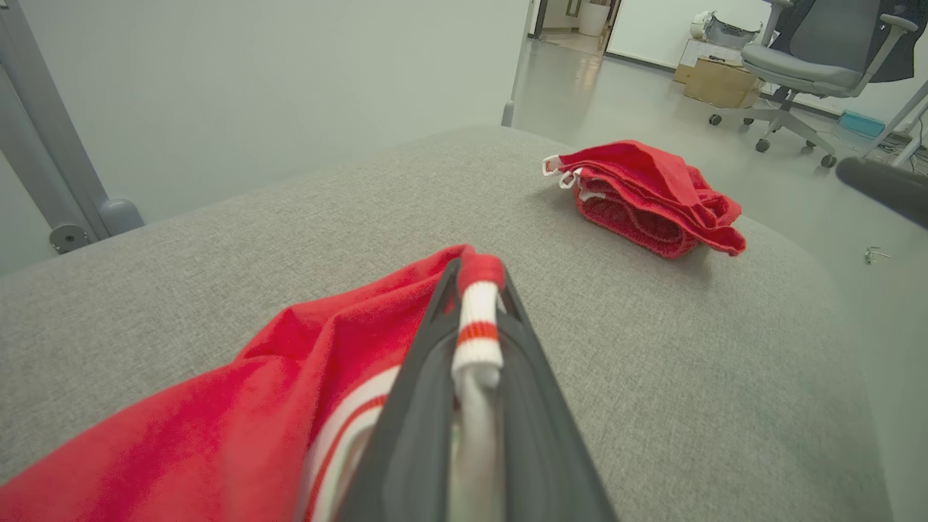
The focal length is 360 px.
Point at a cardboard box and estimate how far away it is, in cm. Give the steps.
Position in the image: (723, 85)
Edge pixels: (691, 73), (758, 95)
Apparent span = sqrt((758 - 691)^2 + (95 - 73)^2) = 71 px
Physical span ≈ 49.9 cm
Depth = focal length * physical span / apparent span = 360 * 49.9 / 71 = 253.0 cm
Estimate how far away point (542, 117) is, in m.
2.000
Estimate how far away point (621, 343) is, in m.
0.204
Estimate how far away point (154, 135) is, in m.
0.458
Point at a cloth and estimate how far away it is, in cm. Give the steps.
Position in the image: (646, 196)
Edge pixels: (566, 154), (745, 244)
Apparent span = sqrt((745 - 566)^2 + (244 - 154)^2) = 200 px
Physical span ≈ 14.6 cm
Depth = focal length * physical span / apparent span = 360 * 14.6 / 200 = 26.3 cm
